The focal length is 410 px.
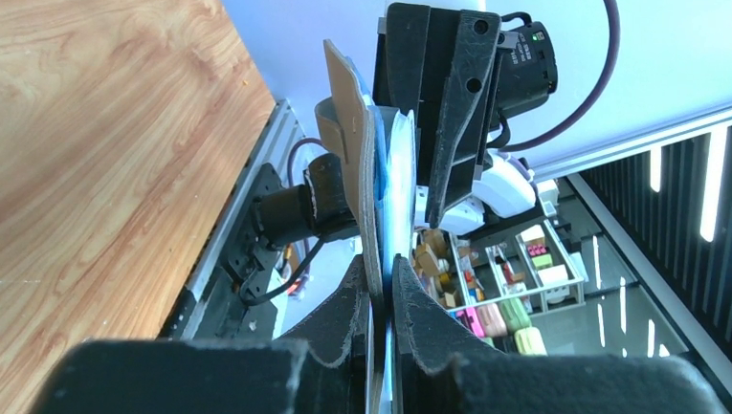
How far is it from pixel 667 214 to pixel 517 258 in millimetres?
1537

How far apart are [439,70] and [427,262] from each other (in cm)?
438.2

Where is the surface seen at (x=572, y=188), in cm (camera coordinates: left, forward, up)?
(-254.6, 496.6, 22.5)

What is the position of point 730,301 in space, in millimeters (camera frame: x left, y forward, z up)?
(-3105, 3319, -806)

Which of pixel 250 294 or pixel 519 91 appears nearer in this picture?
pixel 519 91

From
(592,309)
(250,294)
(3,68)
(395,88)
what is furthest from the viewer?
(592,309)

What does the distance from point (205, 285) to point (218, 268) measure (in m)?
0.03

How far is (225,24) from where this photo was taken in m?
0.59

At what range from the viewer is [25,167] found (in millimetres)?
250

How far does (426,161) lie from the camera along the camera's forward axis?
20.8 centimetres

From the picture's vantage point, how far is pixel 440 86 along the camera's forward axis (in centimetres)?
21.7

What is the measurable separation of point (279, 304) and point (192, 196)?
6.38 inches

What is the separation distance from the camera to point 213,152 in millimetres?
452

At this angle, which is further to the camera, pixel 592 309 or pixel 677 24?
pixel 592 309

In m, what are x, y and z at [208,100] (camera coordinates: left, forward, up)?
(0.177, 0.474, 0.119)

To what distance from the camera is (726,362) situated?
11.413 feet

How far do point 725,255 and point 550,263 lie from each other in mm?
1537

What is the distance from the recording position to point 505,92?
1.009ft

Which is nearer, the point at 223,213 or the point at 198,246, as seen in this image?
the point at 198,246

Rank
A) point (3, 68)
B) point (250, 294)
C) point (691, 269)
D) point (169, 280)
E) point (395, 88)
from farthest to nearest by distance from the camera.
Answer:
point (691, 269), point (250, 294), point (169, 280), point (3, 68), point (395, 88)

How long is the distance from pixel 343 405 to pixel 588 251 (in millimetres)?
5262

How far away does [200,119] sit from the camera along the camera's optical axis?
1.467 feet

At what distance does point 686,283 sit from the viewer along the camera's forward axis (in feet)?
12.66
